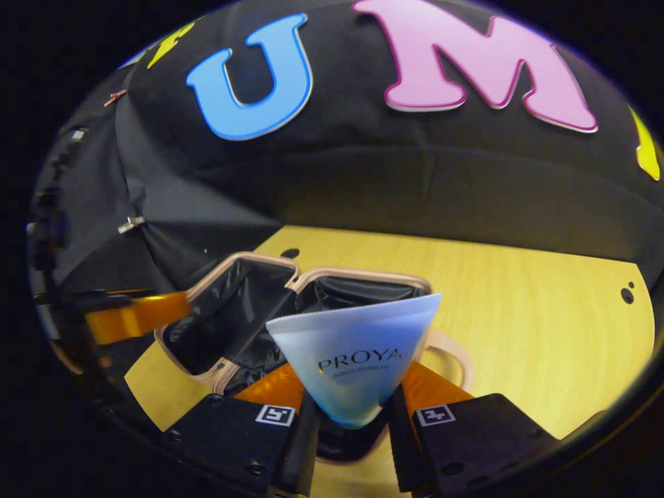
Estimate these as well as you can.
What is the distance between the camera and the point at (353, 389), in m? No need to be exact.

0.07 metres

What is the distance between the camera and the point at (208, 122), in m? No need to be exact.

0.35 metres

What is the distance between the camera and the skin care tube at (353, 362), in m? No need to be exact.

0.07 metres

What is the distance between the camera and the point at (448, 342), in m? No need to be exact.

0.23 metres

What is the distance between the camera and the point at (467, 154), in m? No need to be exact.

0.28 metres

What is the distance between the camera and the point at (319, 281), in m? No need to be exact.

0.40 metres

